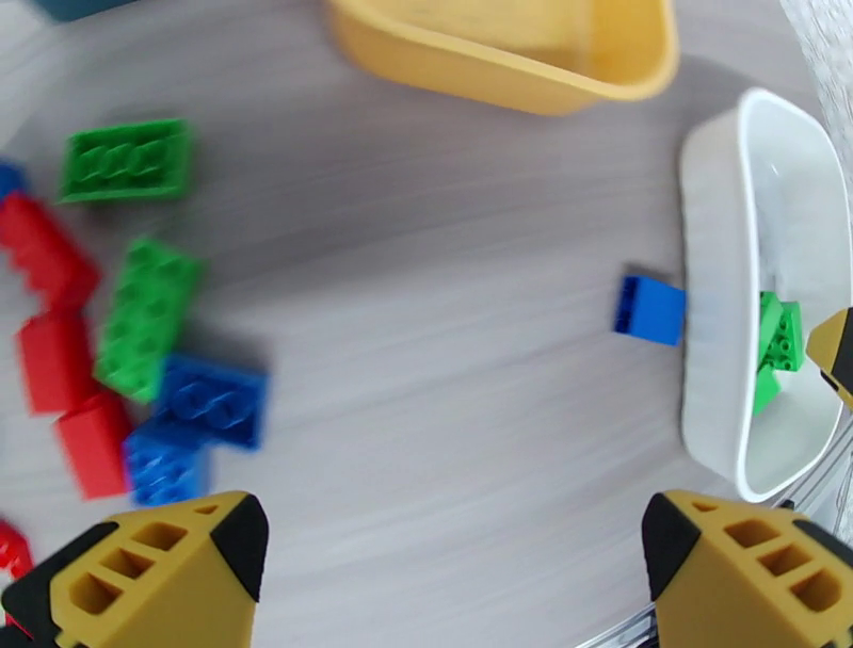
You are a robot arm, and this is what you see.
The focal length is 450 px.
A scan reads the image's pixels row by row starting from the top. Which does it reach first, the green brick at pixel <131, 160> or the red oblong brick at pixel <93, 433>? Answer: The green brick
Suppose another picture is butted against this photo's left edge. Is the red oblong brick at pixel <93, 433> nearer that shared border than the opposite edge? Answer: Yes
